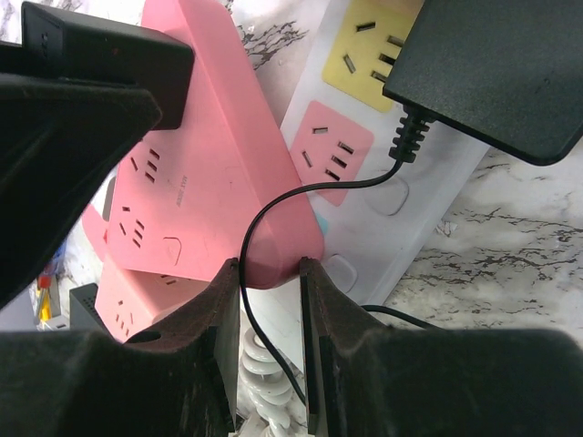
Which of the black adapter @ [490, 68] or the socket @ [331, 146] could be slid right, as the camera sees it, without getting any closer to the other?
the black adapter
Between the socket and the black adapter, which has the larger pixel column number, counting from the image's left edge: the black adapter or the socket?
the black adapter
